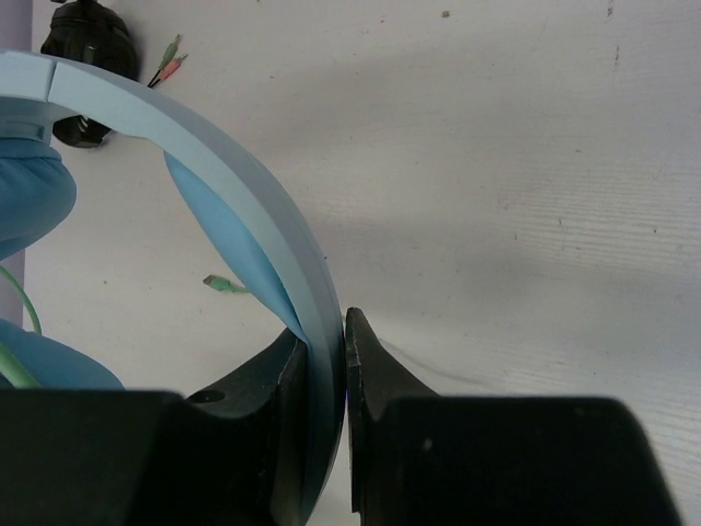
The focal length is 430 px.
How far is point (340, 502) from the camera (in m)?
0.386
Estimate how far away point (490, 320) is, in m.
0.314
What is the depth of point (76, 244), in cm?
62.9
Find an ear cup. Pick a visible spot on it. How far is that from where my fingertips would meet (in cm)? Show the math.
Where the fingertips would meet: at (332, 317), depth ≈ 14.9 cm
Ear cup: at (37, 186), depth ≈ 12.0 cm
Forward = object depth − fingertip depth = 12.0 − 14.9 = -2.9 cm
Right of the fingertips ≈ -8.2 cm
Down from the fingertips ≈ -4.0 cm
Straight-line distance = √(forward² + right² + down²) = √((-2.9)² + (-8.2)² + (-4.0)²) = 9.6 cm
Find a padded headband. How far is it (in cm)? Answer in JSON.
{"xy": [246, 214], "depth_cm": 10.0}
